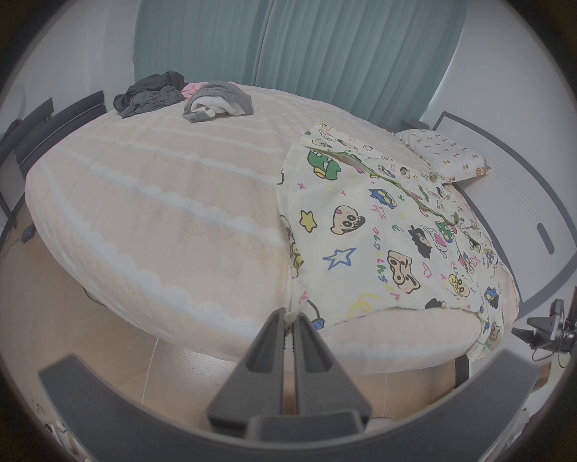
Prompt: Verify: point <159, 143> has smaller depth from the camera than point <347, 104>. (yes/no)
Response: yes

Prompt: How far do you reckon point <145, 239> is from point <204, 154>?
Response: 14.5 cm

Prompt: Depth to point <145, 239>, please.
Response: 10.4 cm

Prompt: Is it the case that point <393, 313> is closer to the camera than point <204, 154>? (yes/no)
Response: yes

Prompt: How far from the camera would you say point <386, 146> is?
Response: 54.2 cm

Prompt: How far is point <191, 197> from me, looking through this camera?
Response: 13.9 cm

